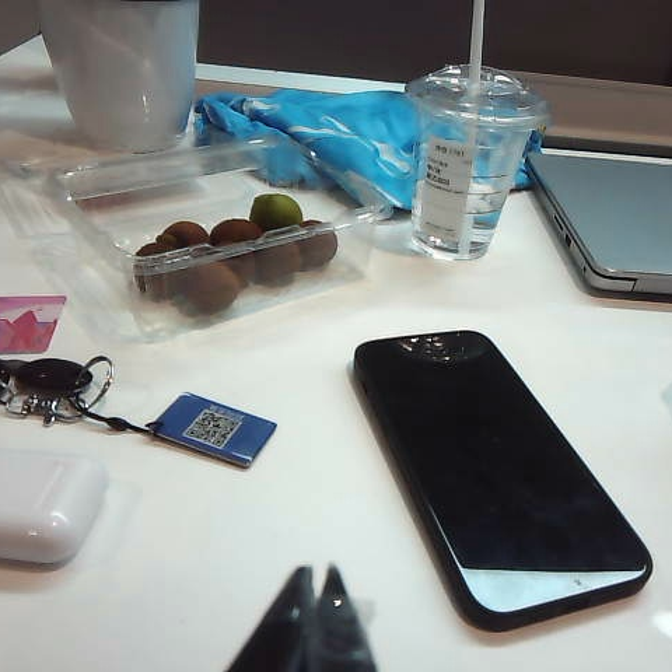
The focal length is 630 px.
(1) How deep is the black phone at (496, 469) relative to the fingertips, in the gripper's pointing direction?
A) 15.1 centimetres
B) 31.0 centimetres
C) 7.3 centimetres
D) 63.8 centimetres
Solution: A)
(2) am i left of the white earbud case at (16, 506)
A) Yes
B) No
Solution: B)
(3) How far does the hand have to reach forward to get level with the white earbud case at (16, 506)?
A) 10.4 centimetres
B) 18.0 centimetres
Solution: A)
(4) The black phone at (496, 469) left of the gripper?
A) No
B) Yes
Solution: A)
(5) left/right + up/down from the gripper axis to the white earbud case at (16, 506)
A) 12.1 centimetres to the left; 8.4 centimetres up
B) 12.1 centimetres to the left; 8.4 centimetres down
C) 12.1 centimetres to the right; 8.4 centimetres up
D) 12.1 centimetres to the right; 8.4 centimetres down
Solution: B)
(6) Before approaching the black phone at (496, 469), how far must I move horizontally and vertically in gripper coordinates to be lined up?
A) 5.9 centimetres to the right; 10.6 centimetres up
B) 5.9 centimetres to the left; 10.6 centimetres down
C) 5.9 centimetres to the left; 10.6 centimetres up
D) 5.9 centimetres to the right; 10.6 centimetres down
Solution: D)
